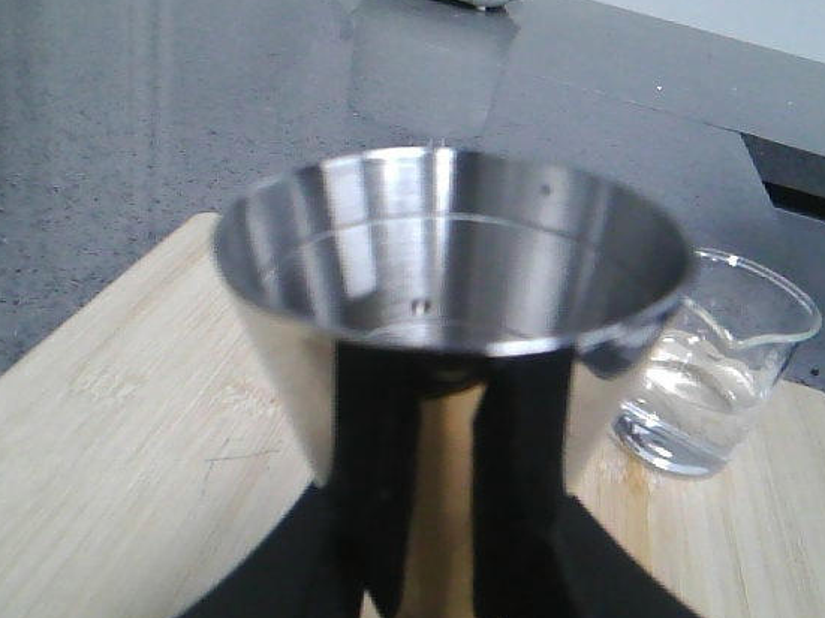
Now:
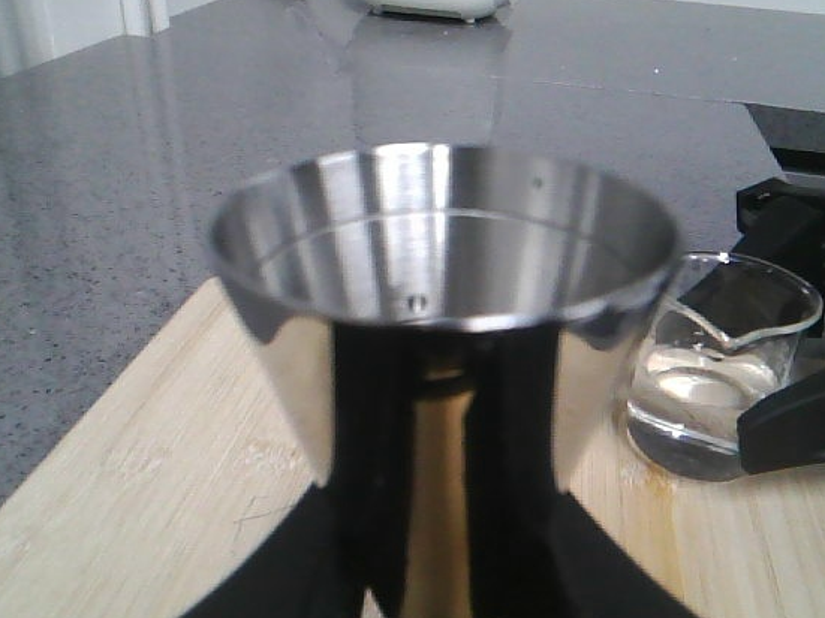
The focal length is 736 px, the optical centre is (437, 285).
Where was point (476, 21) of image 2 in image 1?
[487, 9]
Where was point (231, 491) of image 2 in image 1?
[205, 429]
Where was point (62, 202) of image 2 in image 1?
[47, 115]
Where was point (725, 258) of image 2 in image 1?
[734, 261]
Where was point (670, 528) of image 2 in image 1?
[645, 525]
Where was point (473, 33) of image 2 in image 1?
[483, 20]
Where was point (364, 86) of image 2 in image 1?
[370, 52]
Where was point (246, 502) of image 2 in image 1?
[220, 441]
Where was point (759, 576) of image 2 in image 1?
[729, 583]
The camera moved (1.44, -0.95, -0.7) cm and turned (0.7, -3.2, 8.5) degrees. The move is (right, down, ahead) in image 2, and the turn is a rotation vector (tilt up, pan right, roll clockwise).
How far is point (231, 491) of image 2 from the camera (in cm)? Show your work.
In image 1: (205, 429)
Lens distortion: small
With the camera's turn undone = (205, 429) rotated by (-0.7, 3.2, -8.5) degrees = (273, 465)
Disparity in x = 273 - 231 = 42 px
Pixels from centre = 273 - 437 = -164 px
Depth = (focal length × move right - pixels from centre × move ahead) / disparity = (736 × 1.44 - (-164) × (-0.7)) / 42 = (1059.84 - 114.8) / 42 = 945.04 / 42 = 22.5 cm
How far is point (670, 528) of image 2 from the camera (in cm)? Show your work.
In image 1: (645, 525)
Lens distortion: small
With the camera's turn undone = (645, 525) rotated by (-0.7, 3.2, -8.5) degrees = (726, 502)
Disparity in x = 726 - 670 = 56 px
Pixels from centre = 726 - 437 = 289 px
Depth = (focal length × move right - pixels from centre × move ahead) / disparity = (736 × 1.44 - 289 × (-0.7)) / 56 = (1059.84 - (-202.3)) / 56 = 1262.14 / 56 = 22.5 cm
